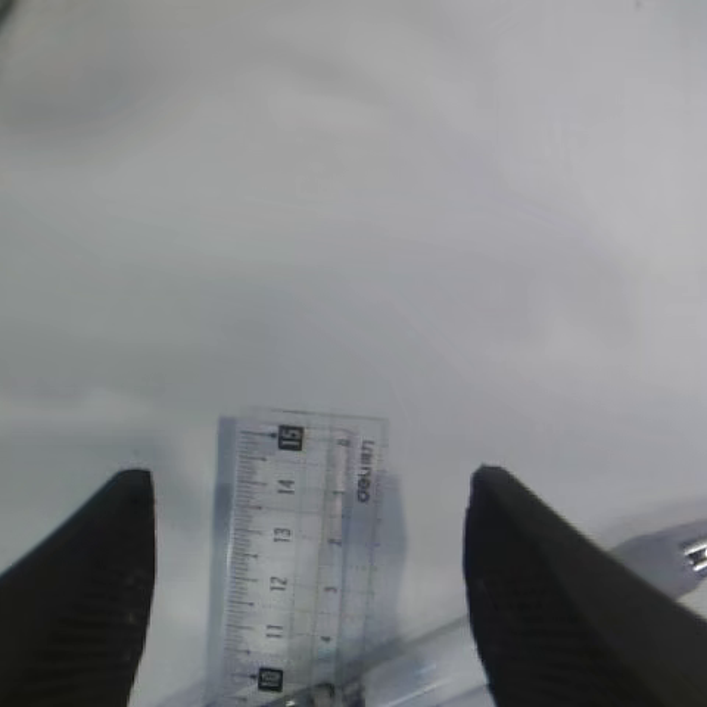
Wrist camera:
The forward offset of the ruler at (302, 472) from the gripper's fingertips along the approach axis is 3.8 centimetres.
